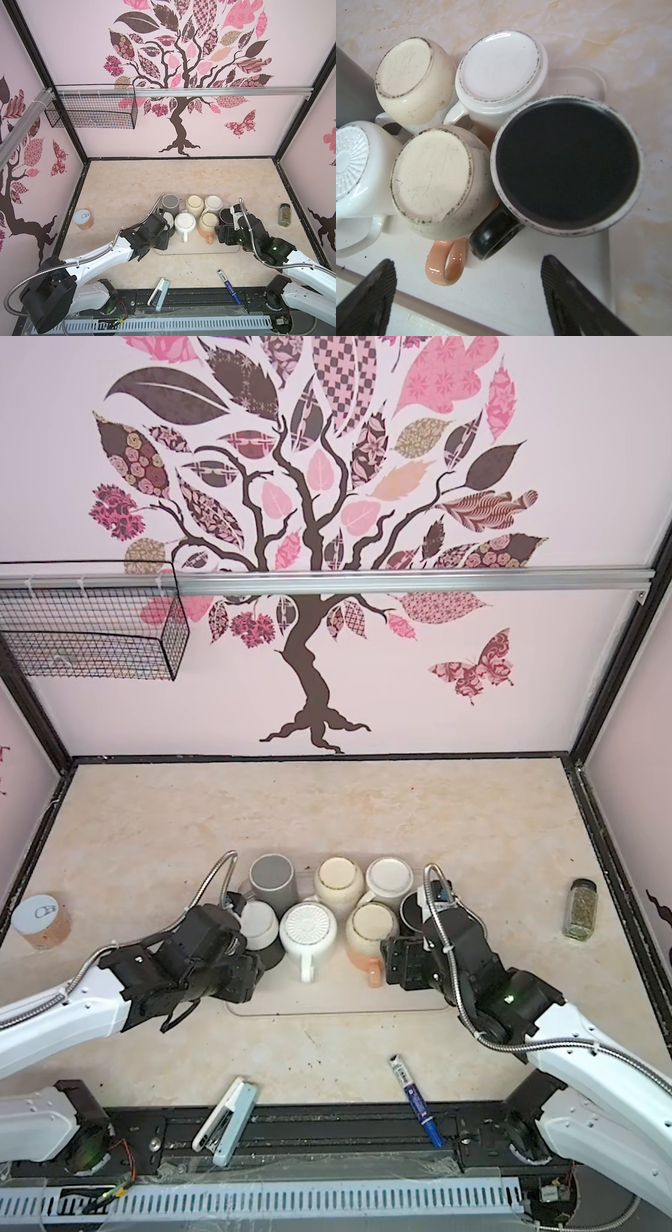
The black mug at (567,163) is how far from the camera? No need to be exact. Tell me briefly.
Approximately 5 inches.
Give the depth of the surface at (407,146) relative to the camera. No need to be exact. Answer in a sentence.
The surface at (407,146) sits about 5 inches away.
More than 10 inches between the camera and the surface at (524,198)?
Nope
